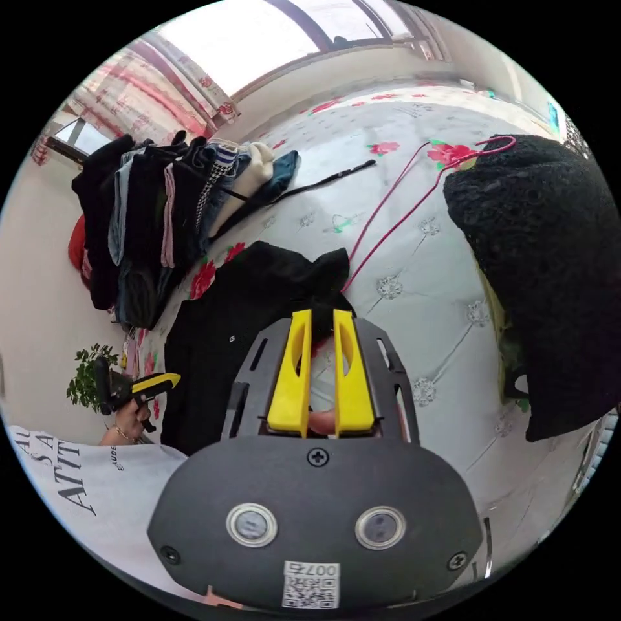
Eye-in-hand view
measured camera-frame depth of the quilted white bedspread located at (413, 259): 8.6 inches
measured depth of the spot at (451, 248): 7.7 inches
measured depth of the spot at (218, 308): 15.2 inches
